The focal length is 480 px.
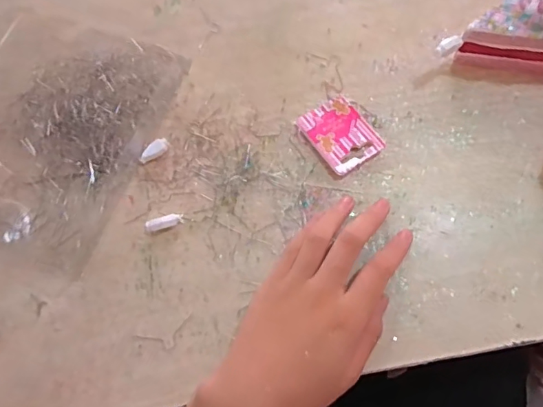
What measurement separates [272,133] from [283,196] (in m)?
0.053

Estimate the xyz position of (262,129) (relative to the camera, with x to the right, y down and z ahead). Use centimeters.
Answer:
(-0.7, -5.9, 37.5)

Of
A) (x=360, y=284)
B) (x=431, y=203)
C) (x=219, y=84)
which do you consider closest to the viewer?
(x=360, y=284)

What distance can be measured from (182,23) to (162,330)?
0.256 m

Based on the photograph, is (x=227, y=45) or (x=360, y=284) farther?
(x=227, y=45)

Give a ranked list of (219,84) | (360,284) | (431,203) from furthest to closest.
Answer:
1. (219,84)
2. (431,203)
3. (360,284)

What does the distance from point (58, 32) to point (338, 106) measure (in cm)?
24.9

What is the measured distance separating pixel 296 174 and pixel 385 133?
0.076m

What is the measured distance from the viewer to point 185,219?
356mm

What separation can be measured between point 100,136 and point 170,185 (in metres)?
0.069

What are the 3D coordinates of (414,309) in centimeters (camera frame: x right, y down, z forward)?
(9.9, 7.3, 33.2)

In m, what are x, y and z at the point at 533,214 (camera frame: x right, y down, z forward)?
(0.191, 0.008, 0.346)

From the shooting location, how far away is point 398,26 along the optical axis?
0.397 m

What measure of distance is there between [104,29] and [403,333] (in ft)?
1.131

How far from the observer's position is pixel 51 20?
41.4 centimetres

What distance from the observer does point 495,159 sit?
36.0 centimetres

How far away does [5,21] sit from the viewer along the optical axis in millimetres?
413

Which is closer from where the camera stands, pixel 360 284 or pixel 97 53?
pixel 360 284

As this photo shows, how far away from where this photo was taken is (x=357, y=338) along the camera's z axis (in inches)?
11.83

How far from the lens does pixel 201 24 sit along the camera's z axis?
0.409 meters

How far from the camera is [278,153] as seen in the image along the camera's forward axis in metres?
0.369

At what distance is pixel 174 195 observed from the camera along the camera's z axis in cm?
36.3

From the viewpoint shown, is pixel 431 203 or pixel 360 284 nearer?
pixel 360 284
